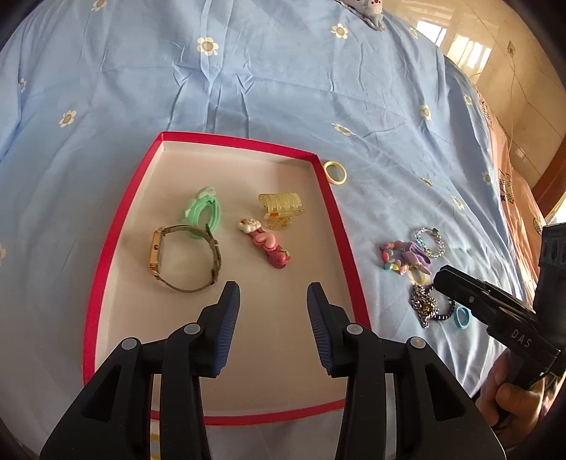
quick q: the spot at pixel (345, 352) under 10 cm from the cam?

Yes

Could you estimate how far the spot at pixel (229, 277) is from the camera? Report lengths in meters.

0.180 m

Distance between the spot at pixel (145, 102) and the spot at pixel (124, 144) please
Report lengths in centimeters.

12.2 cm

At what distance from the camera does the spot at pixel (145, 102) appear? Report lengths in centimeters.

30.7 cm

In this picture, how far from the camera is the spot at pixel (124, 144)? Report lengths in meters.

0.258 m

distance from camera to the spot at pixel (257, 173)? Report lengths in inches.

10.4 in

